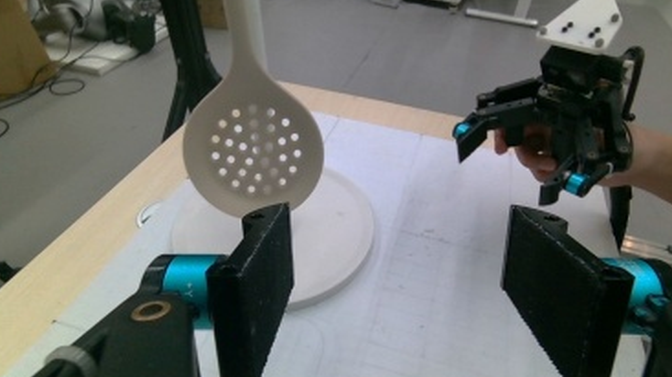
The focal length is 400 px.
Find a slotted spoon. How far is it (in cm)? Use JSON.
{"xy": [251, 154], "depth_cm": 32.2}
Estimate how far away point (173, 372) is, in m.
0.053
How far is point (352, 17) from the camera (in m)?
2.528
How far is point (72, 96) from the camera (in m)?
1.713
